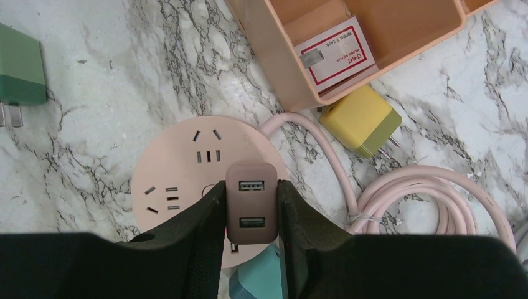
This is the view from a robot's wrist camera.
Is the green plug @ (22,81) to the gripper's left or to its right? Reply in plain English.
Left.

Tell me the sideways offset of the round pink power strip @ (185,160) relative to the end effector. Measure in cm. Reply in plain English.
About 4.6cm to the left.

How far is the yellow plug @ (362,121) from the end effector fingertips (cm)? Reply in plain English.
About 9.6cm from the yellow plug @ (362,121).

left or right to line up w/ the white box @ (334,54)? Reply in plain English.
Easy: right.

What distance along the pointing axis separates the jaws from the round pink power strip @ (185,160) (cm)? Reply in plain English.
Approximately 3.1cm.

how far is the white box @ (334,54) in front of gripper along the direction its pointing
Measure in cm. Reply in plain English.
Something like 9.8cm.

